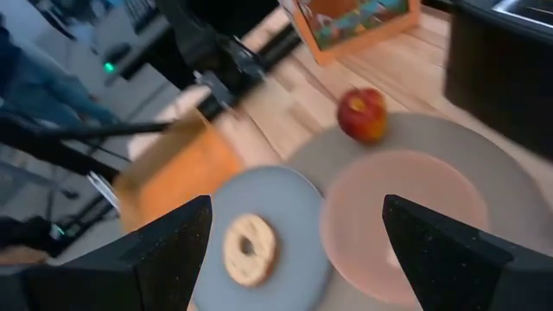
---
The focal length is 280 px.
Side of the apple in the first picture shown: right.
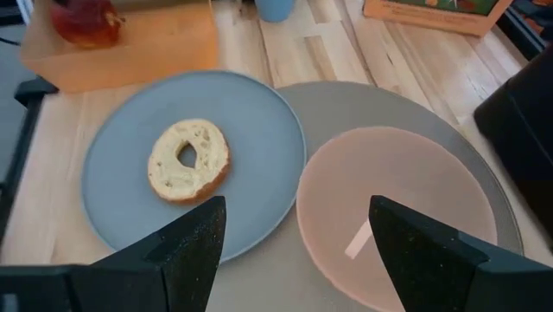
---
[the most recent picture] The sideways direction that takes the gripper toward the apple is left.
